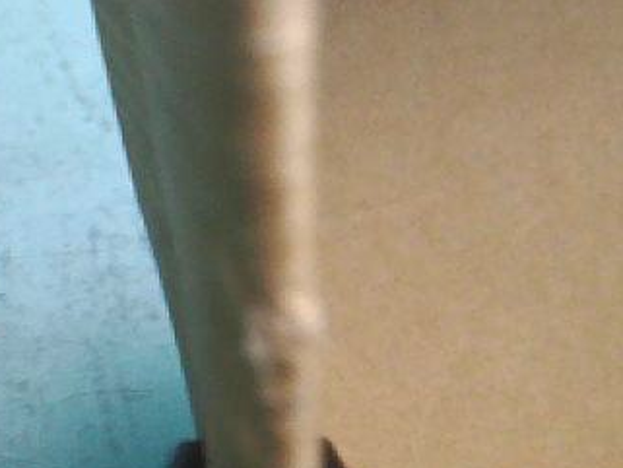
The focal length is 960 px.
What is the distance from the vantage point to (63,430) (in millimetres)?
316

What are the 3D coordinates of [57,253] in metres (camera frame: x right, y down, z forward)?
(-0.090, 0.007, 0.336)

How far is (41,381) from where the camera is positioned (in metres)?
0.320

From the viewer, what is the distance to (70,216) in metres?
0.342

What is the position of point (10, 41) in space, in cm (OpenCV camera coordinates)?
(-11.4, -7.3, 35.9)

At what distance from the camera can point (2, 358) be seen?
12.57 inches

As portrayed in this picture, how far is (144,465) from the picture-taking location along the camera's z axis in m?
0.319

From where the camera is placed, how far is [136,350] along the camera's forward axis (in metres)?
0.332

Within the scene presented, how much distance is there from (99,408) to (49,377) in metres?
0.020

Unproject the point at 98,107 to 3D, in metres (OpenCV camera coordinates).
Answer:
(-0.081, -0.048, 0.361)

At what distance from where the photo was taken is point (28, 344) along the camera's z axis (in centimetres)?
32.3

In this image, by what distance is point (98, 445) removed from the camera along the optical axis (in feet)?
1.041

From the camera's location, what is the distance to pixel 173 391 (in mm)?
331
